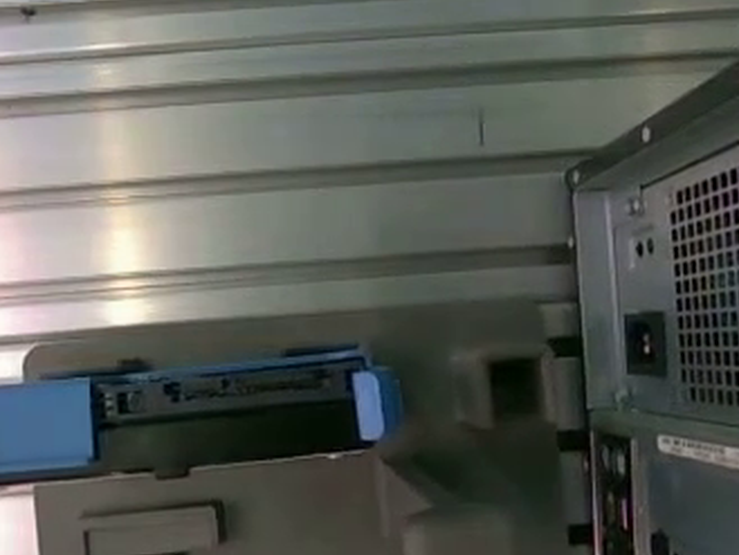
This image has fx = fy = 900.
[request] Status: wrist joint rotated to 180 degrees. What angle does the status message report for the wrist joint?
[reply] 180 degrees
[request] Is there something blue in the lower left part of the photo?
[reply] Yes, there is.
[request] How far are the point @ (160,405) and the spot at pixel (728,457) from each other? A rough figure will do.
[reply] 6 in.
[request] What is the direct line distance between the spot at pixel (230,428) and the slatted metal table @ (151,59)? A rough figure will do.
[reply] 9 in.
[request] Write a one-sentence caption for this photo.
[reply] A computer case lies open on a ridged metal surface, with a blue and black part over its grey panel.
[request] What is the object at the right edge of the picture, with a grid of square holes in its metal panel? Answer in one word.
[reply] Computer
